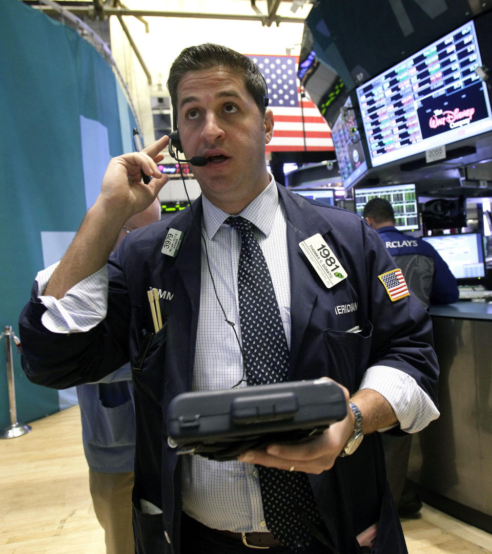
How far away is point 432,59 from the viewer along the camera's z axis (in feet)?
8.73

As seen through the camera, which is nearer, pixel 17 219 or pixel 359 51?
pixel 359 51

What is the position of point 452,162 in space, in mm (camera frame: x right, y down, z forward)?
(1547, -863, 3158)

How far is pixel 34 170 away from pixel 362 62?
3209 mm

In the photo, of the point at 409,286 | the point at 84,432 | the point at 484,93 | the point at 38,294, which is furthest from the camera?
the point at 409,286

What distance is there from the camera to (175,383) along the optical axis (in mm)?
951

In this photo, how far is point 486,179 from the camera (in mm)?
3877

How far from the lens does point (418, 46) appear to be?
273 centimetres

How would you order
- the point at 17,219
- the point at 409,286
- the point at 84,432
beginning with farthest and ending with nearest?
the point at 17,219
the point at 409,286
the point at 84,432

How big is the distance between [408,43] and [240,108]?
229cm

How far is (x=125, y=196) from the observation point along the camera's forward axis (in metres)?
1.08

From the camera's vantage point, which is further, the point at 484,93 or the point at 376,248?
the point at 484,93

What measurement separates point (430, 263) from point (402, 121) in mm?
1074

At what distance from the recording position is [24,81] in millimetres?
4078

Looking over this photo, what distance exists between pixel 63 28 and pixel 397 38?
3.54 meters

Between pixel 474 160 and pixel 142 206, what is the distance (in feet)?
9.30

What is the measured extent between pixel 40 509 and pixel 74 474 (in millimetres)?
444

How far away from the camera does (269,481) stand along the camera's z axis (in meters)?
0.93

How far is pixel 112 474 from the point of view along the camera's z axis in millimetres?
1580

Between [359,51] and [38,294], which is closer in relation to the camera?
[38,294]

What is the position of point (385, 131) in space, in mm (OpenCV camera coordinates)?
(1087, -1135, 3277)

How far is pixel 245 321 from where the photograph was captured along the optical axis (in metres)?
1.00

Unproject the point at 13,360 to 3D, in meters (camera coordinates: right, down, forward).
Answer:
(-2.23, 0.80, 4.04)
